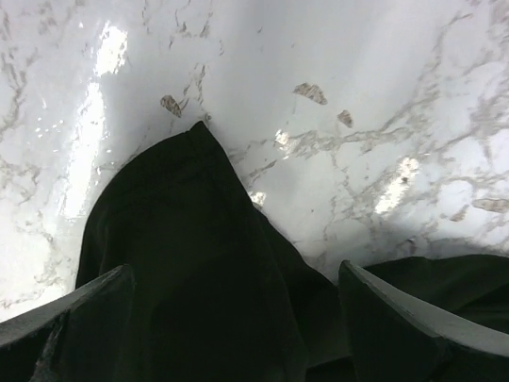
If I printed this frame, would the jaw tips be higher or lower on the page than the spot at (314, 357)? higher
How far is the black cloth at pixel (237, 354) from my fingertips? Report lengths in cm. 3.9 centimetres
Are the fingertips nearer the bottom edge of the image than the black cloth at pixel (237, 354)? no
